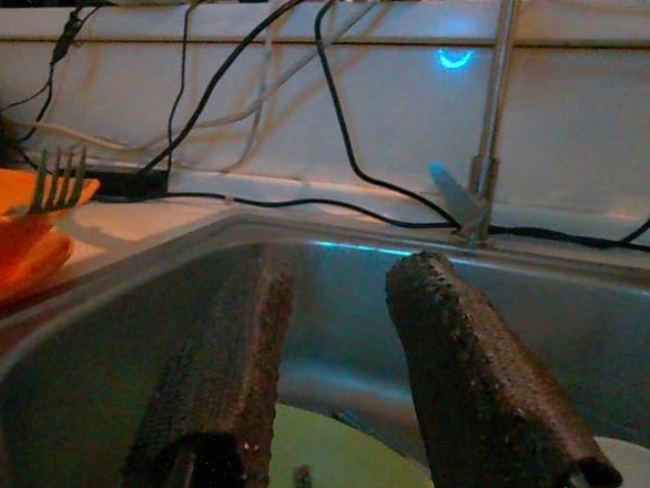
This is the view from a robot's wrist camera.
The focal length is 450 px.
distance camera the spot at [581, 123]
Use cm. Just the number. -> 44.9
The spot at [83, 277] vs the spot at [613, 72]: is the first one nearer the camera? Answer yes or no. -> Yes.
Not the pixel distance, the real one: how far is the spot at [613, 72] from the spot at [581, 123]? Use cm. Just the number. -> 5.2
camera to the spot at [425, 322] distance pls
Use cm. Just the number. -> 8.5
Now find how far the spot at [425, 322] is from the spot at [27, 132]. Use cm. Just the number. -> 76.9
